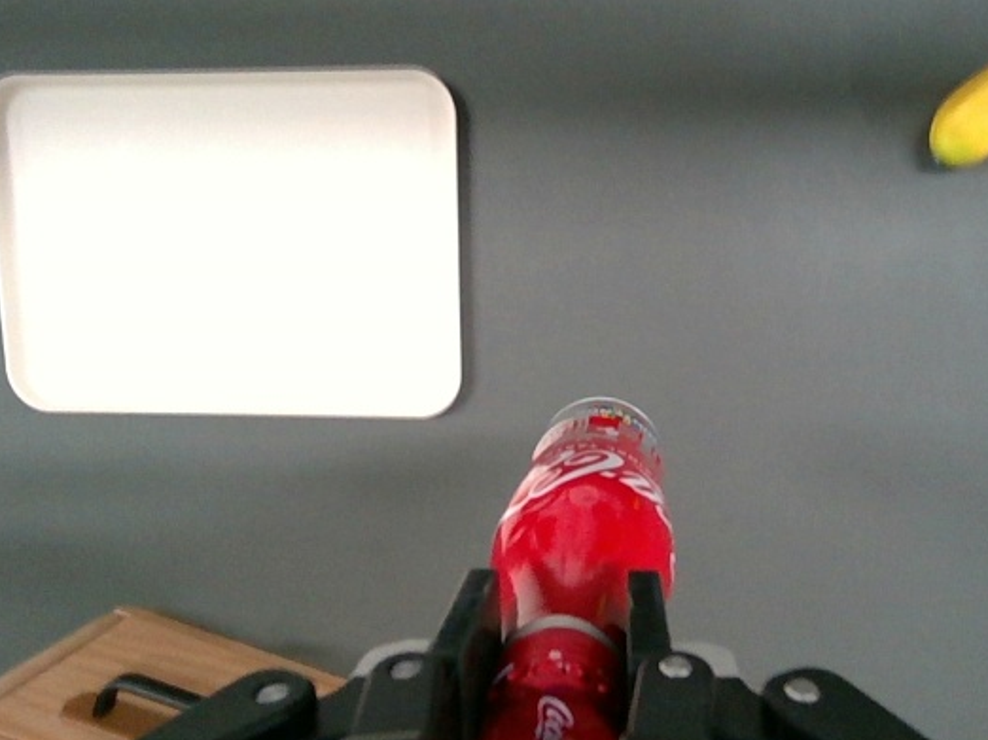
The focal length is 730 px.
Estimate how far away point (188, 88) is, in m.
0.561
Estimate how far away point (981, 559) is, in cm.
58.0
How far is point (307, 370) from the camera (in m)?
0.580
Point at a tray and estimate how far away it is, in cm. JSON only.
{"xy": [231, 245], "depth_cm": 57.2}
